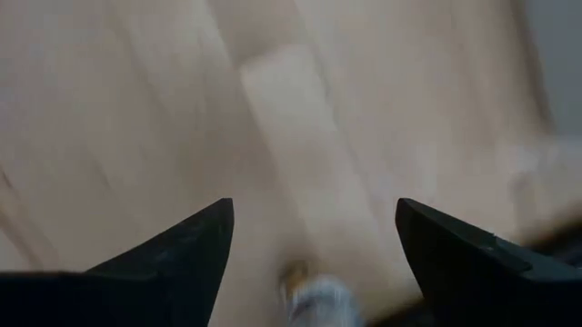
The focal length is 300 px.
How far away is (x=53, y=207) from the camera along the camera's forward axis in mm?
173

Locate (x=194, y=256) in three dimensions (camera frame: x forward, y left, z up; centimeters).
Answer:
(7.2, 2.4, -2.3)

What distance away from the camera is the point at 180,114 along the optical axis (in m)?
0.18

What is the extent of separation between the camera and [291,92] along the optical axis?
0.595 feet

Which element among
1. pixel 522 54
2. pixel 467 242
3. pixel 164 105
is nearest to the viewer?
pixel 467 242

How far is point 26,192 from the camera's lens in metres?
0.17

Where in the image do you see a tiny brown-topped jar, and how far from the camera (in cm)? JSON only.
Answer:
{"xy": [313, 300], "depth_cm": 18.3}

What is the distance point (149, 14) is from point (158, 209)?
0.379 feet

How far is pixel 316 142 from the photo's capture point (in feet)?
0.61

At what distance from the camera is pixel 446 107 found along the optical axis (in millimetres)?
193

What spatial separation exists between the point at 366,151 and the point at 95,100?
0.547ft

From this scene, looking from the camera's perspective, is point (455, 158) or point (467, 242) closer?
point (467, 242)

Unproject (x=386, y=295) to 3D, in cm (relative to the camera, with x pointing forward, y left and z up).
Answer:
(20.0, -6.6, -9.0)

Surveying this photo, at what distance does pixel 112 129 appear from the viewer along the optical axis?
0.567 feet

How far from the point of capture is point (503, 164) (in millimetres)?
200

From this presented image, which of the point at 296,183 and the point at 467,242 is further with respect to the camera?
the point at 296,183

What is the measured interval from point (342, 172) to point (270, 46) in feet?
0.29

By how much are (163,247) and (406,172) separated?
0.543ft
